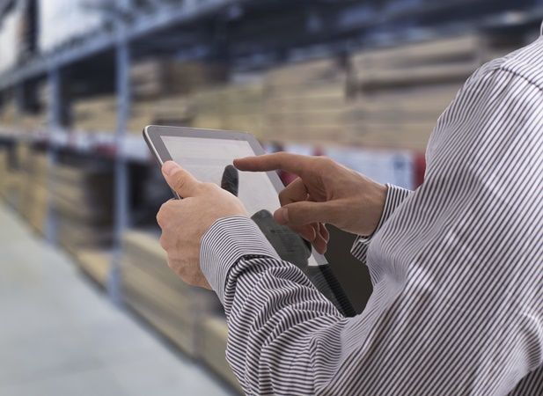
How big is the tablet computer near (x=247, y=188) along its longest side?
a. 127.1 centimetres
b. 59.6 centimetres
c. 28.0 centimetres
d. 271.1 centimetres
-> c
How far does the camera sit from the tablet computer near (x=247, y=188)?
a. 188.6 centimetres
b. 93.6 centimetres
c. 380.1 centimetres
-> b
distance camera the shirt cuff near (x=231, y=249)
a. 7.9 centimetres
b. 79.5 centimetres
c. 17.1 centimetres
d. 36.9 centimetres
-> b
